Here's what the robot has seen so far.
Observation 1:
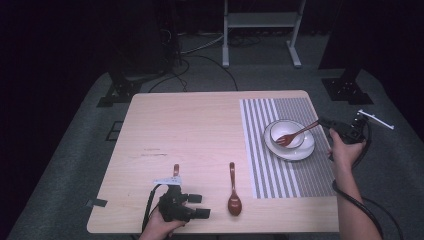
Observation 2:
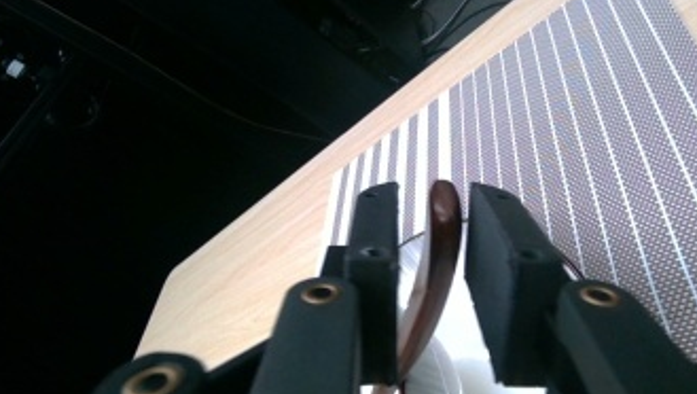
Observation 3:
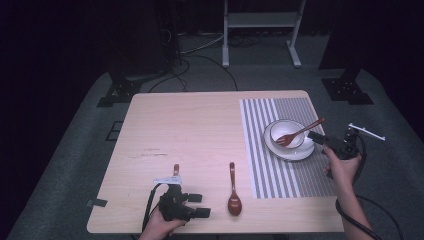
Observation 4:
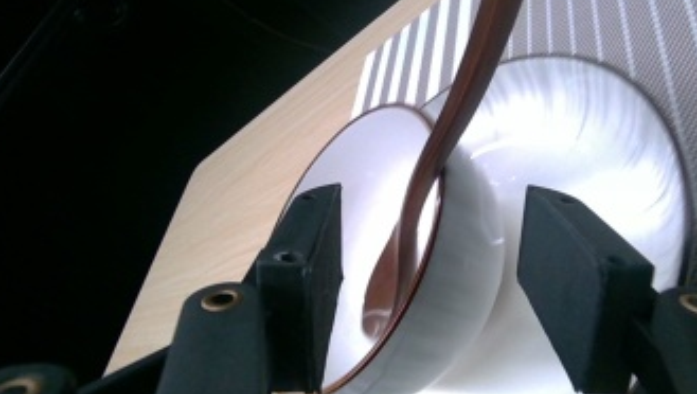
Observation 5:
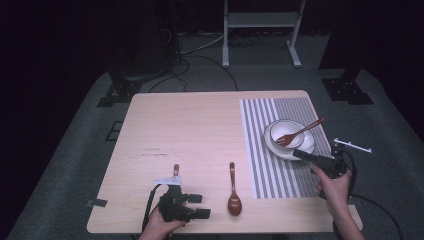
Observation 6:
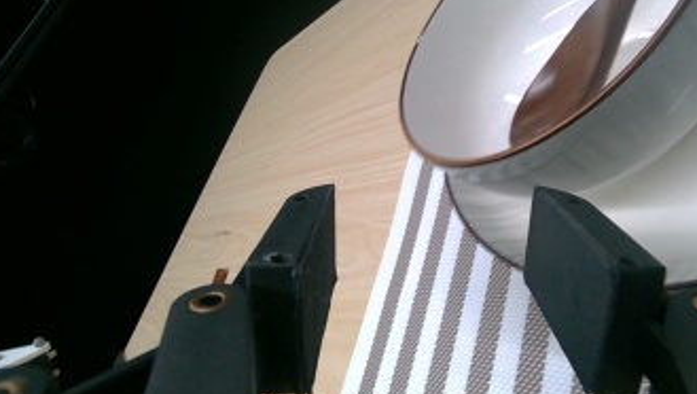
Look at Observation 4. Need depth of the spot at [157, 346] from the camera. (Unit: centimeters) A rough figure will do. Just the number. 54
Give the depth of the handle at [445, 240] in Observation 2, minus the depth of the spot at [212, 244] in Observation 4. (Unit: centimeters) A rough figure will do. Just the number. -46
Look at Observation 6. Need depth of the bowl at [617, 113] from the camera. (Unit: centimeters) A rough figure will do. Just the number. 11
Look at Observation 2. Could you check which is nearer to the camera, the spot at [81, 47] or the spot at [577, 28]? spot at [577, 28]
